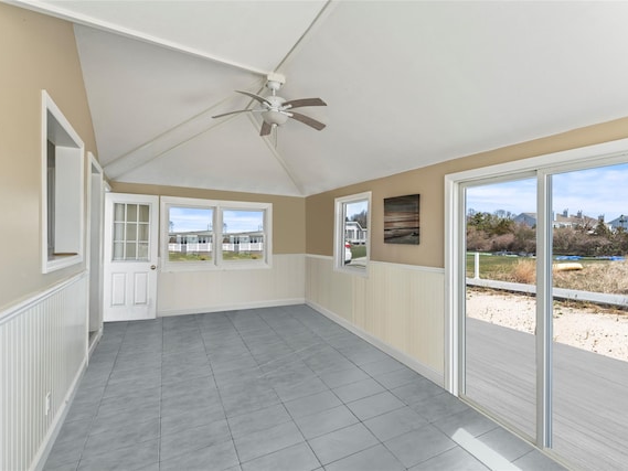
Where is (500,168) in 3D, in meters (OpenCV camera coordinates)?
(1.55, -0.56, 2.43)

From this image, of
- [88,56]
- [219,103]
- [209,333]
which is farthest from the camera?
[209,333]

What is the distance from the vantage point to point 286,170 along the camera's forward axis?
558 cm

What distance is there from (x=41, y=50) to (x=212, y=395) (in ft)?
9.54

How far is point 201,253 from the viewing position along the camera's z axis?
5.72 metres

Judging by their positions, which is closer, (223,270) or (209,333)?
(209,333)

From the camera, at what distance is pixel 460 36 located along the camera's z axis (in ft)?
6.15

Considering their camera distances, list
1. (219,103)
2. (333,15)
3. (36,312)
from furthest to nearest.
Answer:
(219,103) > (333,15) > (36,312)

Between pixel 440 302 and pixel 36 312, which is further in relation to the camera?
pixel 440 302

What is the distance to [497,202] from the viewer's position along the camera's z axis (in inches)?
103

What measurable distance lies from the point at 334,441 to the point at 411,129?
2.75m

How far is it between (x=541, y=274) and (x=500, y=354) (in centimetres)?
170

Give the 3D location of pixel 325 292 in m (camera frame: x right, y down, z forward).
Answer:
(0.21, 1.06, 5.48)

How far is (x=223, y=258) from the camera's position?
231 inches

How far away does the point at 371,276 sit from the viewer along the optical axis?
4.14 m

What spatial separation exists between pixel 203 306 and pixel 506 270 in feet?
16.0

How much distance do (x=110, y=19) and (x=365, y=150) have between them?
103 inches

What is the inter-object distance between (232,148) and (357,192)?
6.99 feet

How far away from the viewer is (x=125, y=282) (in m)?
4.99

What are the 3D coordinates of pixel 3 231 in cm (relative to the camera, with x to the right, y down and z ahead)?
(-150, -2, 148)

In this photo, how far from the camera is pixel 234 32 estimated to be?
2.33m

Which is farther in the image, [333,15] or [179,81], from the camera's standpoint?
[179,81]

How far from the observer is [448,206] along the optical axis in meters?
2.90
